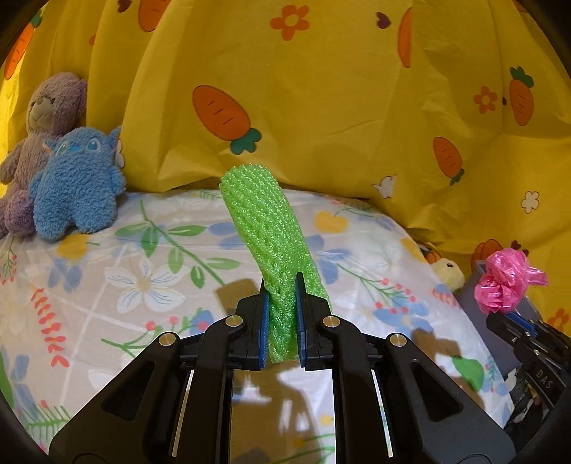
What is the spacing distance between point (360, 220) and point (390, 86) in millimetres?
254

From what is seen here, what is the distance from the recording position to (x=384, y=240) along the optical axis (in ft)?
1.21

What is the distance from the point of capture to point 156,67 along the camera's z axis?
0.20m

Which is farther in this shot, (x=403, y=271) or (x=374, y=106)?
(x=403, y=271)

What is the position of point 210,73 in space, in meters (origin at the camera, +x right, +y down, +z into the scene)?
(-0.126, -0.270, 0.295)

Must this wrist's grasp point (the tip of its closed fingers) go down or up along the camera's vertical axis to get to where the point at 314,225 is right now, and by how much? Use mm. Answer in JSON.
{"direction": "up", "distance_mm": 39}

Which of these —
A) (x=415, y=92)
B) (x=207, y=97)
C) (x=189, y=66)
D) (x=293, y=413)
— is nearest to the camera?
(x=293, y=413)

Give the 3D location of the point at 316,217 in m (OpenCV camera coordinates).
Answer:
(0.062, -0.019, 0.397)

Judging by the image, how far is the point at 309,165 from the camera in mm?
398

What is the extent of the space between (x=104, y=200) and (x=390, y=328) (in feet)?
1.45

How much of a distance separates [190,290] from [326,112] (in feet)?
1.08

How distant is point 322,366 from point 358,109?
0.35 m

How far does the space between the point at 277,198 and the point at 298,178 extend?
0.30 metres

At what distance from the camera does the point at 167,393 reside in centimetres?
4.3

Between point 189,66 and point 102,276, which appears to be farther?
point 189,66

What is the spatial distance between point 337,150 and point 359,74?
5.63 inches

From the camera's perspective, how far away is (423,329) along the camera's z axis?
0.23 meters

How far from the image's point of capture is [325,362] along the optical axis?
62 mm

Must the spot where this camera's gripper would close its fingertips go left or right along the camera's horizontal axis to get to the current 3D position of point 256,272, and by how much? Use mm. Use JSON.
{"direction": "left", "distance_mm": 33}

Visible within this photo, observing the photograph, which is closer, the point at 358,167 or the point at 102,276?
the point at 102,276

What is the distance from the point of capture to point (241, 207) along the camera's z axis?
0.411 feet

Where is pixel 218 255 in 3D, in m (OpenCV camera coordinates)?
(-0.086, 0.037, 0.282)

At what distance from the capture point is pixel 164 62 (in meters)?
0.20

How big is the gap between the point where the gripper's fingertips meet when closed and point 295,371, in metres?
0.11

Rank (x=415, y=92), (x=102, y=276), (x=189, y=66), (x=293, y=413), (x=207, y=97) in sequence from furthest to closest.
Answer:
(x=415, y=92) → (x=207, y=97) → (x=189, y=66) → (x=102, y=276) → (x=293, y=413)

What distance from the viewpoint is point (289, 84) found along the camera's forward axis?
1.042 feet

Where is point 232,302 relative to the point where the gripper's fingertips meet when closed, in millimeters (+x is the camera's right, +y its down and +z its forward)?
(-55, 48, 97)
